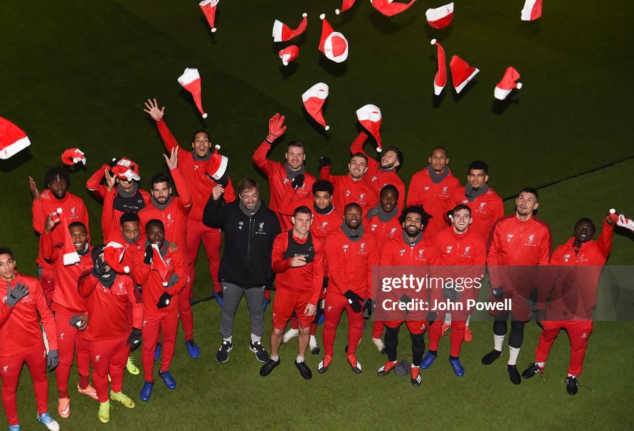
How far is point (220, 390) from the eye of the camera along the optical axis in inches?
317

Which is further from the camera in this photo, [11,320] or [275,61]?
[275,61]

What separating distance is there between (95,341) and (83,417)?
961 mm

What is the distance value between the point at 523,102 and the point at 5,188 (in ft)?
29.5

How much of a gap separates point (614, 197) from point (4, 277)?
8.93 m

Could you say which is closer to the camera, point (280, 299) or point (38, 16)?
point (280, 299)

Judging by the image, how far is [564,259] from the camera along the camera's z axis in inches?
319

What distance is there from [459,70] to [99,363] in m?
5.50

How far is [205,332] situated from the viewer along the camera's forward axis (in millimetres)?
8880

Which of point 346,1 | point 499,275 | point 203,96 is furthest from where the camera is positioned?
point 203,96

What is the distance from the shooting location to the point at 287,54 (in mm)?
9307

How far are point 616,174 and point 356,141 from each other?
514 centimetres

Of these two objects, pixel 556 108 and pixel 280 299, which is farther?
pixel 556 108

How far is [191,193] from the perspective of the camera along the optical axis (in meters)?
8.87

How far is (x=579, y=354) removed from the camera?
26.6 ft

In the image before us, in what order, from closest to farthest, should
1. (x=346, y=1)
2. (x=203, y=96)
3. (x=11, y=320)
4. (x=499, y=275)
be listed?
(x=11, y=320)
(x=499, y=275)
(x=346, y=1)
(x=203, y=96)

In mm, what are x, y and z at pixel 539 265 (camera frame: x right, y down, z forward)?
(2497, 564, 8298)

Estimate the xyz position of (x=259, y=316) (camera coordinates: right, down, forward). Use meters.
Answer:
(-0.65, 1.14, 8.25)

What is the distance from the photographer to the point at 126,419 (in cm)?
764

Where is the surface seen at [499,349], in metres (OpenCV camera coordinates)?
(2.14, 1.57, 8.65)

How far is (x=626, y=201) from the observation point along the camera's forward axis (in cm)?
1144

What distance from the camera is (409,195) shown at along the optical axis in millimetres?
9082

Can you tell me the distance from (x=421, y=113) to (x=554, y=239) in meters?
3.54
